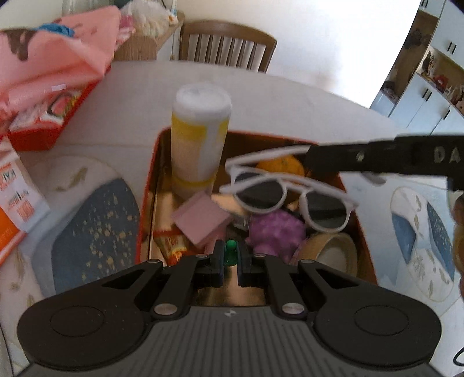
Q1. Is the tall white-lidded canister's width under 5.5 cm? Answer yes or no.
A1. yes

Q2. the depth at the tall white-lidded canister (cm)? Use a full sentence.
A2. Seen from the camera, the tall white-lidded canister lies at a depth of 13.9 cm.

